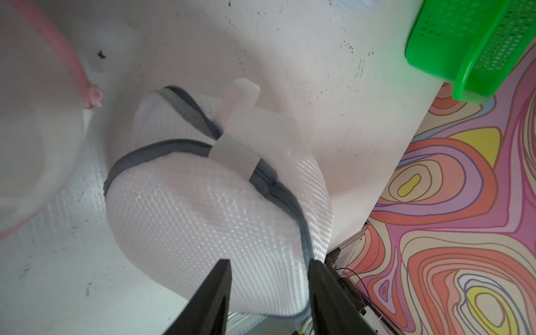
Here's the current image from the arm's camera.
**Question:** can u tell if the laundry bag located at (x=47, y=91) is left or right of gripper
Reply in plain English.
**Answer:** The laundry bag located at (x=47, y=91) lies to the gripper's left.

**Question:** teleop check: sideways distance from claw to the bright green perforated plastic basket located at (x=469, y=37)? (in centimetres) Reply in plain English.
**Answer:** Laterally, the bright green perforated plastic basket located at (x=469, y=37) lies away from the gripper tips by 24.8 centimetres to the right.

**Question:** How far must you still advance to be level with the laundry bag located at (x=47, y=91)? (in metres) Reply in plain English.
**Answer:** Moving straight along its axis, the tool tip reaches the level of the laundry bag located at (x=47, y=91) after 0.015 metres.

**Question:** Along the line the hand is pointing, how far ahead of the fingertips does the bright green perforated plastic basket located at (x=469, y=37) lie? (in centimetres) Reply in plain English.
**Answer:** Looking down the gripper's axis, the fingertips are behind the bright green perforated plastic basket located at (x=469, y=37) by 21.0 centimetres.

